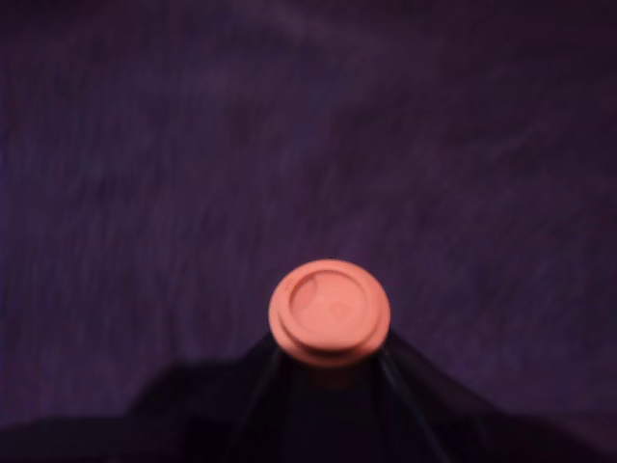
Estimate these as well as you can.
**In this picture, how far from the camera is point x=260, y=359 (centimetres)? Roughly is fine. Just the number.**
10

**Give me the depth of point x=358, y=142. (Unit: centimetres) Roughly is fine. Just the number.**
21

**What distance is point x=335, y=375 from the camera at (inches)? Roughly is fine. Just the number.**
4

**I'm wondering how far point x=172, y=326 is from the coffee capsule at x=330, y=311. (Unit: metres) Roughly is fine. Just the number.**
0.08

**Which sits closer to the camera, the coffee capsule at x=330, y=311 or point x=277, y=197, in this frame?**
coffee capsule at x=330, y=311

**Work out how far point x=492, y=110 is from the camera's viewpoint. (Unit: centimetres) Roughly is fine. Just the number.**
23

